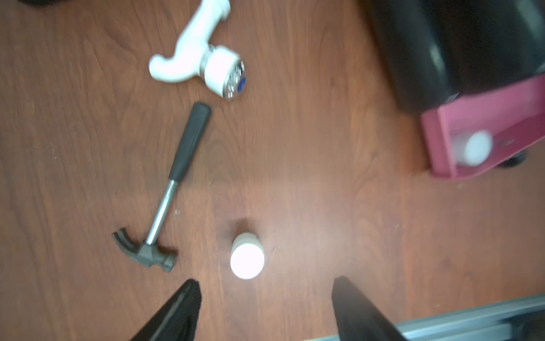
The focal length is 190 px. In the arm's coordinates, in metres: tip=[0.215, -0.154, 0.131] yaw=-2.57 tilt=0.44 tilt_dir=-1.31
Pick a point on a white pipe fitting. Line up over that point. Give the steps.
White pipe fitting: at (205, 60)
Spot straight below the gripper: (253, 216)
Error right in the picture ≈ -0.045 m
Error up in the picture ≈ 0.146 m
Picture right, in the arm's axes = (cos(yaw), sin(yaw)) = (cos(-2.57), sin(-2.57)) = (-0.841, -0.541)
Picture up, in the arm's axes = (-sin(yaw), cos(yaw)) = (0.541, -0.841)
Move = error right × picture right + error up × picture up = -0.045 × (-0.841, -0.541) + 0.146 × (0.541, -0.841) = (0.117, -0.098) m
Goal = tip + move = (0.215, -0.154) + (0.117, -0.098) = (0.332, -0.252) m
Distance to move = √(0.117² + (-0.098)²) = 0.153 m
Lined up before the move (within 0.02 m)? 0.153 ≥ 0.02, so no
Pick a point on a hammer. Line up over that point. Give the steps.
Hammer: at (144, 253)
Spot straight below the gripper: (253, 216)
Error right in the picture ≈ -0.110 m
Error up in the picture ≈ -0.028 m
Picture right, in the arm's axes = (cos(yaw), sin(yaw)) = (cos(-2.57), sin(-2.57)) = (-0.841, -0.541)
Picture up, in the arm's axes = (-sin(yaw), cos(yaw)) = (0.541, -0.841)
Move = error right × picture right + error up × picture up = -0.110 × (-0.841, -0.541) + (-0.028) × (0.541, -0.841) = (0.077, 0.083) m
Goal = tip + move = (0.215, -0.154) + (0.077, 0.083) = (0.292, -0.071) m
Distance to move = √(0.077² + 0.083²) = 0.113 m
Lined up before the move (within 0.02 m)? 0.113 ≥ 0.02, so no
